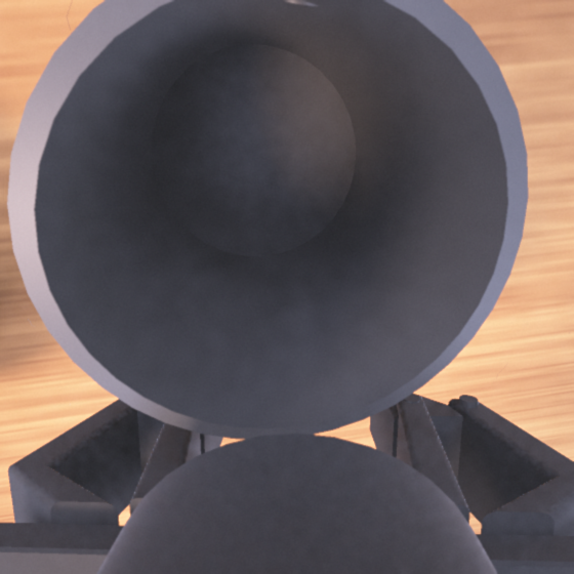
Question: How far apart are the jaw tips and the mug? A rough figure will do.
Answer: Straight-line range from the fingertips to the mug: 68 millimeters.

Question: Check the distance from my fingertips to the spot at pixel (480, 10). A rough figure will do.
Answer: Measured at the fingertips, my distance to the spot at pixel (480, 10) is 136 millimeters.

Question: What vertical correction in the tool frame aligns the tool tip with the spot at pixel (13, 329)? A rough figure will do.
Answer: To line the gripper up with the spot at pixel (13, 329) in its own frame, it must move 19 millimeters up.

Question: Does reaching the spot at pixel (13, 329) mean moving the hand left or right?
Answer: In this image, the spot at pixel (13, 329) sits on the gripper's left.

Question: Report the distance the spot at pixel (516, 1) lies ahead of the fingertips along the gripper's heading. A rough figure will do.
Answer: Only counting the approach direction, the spot at pixel (516, 1) is forward of the fingertip plane by 10 millimeters.

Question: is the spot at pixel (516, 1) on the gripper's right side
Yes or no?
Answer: Yes

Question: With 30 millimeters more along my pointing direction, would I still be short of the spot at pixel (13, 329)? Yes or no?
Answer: No

